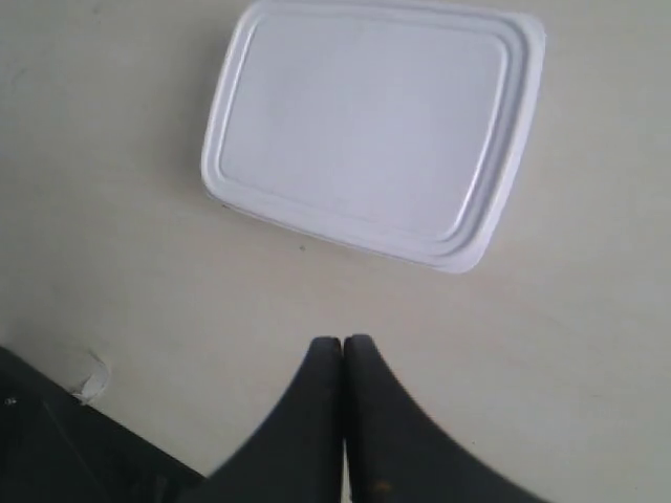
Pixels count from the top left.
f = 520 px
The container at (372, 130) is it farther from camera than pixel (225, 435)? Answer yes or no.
no

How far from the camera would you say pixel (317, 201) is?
about 30.9 cm

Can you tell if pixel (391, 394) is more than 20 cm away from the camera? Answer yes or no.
no

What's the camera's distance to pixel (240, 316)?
about 39.4 cm

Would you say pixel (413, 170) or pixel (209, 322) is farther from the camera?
pixel (209, 322)

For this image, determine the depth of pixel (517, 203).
about 31.3 cm

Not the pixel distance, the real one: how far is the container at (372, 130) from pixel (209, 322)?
about 20.7 cm

